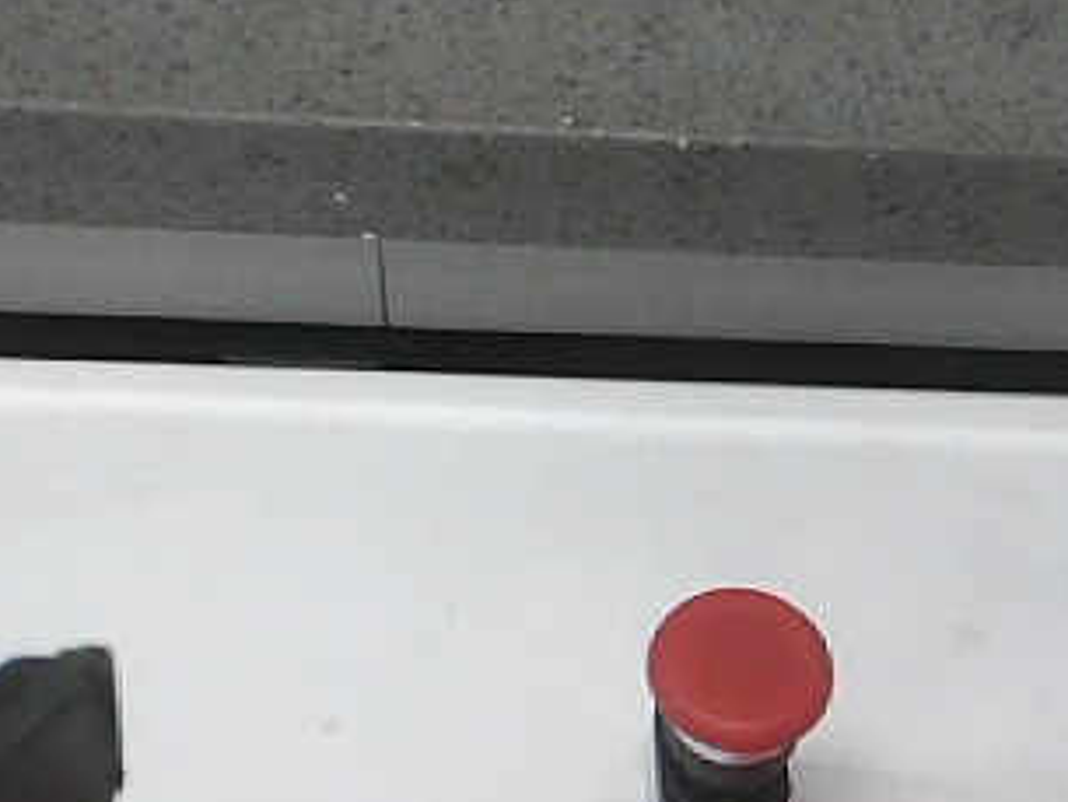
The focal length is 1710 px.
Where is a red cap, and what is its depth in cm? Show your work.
Pixel: (733, 663)
Opposite edges: (649, 672), (831, 672)
Size in pixels = 831 − 649 = 182 px
Actual size ≈ 3.8 cm
Distance = focal length × actual size / size in pixels = 1710 × 3.8 / 182 = 35.7 cm
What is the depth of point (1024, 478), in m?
0.493
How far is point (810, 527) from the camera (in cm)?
47.8
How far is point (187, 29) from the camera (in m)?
0.457
